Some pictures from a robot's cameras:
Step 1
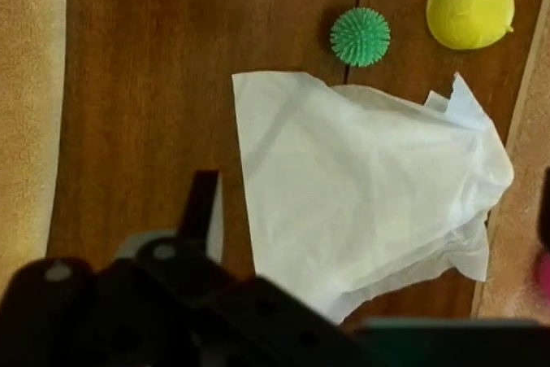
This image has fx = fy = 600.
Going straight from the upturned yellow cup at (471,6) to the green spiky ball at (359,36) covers 3.1 in.
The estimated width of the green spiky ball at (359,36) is 1.6 in.
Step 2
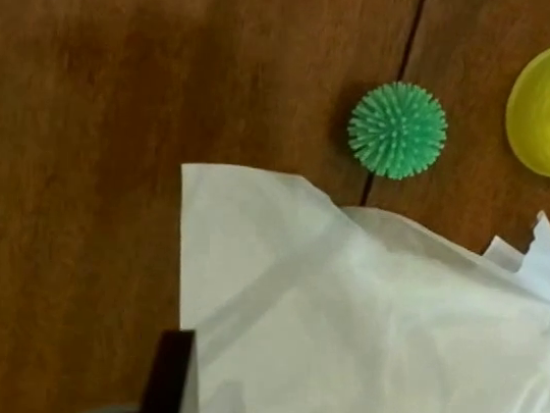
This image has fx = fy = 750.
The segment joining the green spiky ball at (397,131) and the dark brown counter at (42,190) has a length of 5.7 in.
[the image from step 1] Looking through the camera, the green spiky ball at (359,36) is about 15.2 in away.
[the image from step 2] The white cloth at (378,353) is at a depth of 13.5 in.
